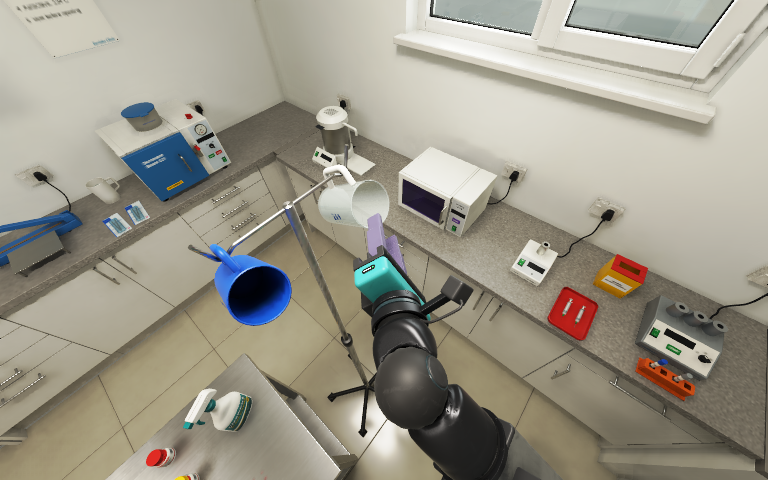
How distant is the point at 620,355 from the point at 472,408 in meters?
1.132

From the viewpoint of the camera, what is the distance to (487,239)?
1377 mm

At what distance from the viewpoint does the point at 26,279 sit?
51.98 inches

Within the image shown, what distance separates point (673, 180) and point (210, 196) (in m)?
2.304

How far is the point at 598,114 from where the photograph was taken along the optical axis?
1.009m

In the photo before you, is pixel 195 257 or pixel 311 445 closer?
pixel 311 445

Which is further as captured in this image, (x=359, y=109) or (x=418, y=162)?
(x=359, y=109)

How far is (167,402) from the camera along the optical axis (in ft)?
5.718

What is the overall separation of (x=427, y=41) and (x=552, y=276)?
1.200m

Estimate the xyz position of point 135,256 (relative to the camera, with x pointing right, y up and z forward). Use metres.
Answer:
(-1.458, -0.097, 1.603)

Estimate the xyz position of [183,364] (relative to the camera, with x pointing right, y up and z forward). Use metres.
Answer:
(-1.380, -0.857, 1.880)

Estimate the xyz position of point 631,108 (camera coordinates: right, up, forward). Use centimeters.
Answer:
(85.1, 45.2, 94.0)

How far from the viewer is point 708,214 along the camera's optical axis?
0.982m

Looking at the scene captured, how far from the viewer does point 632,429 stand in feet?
4.048

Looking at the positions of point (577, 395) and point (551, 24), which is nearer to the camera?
point (551, 24)

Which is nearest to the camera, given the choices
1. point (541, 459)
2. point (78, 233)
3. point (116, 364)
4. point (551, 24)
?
point (541, 459)

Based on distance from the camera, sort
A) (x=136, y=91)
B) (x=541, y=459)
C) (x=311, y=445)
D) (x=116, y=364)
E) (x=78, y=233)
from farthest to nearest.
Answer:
(x=116, y=364)
(x=136, y=91)
(x=78, y=233)
(x=311, y=445)
(x=541, y=459)

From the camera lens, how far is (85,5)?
1.328 m

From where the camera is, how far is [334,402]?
1712 mm

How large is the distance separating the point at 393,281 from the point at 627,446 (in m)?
1.836

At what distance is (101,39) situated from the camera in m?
1.418

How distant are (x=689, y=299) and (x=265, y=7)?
2.815m

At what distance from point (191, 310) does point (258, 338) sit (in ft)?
2.065
